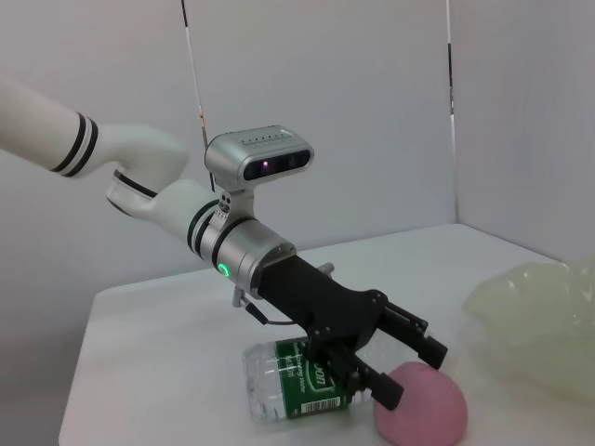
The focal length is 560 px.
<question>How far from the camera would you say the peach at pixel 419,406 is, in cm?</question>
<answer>39.9</answer>
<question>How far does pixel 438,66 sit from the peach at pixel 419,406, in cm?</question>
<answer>63.4</answer>
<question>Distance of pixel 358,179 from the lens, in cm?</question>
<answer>90.5</answer>
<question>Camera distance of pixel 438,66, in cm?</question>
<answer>89.2</answer>
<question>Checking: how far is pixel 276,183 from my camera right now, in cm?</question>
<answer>87.0</answer>
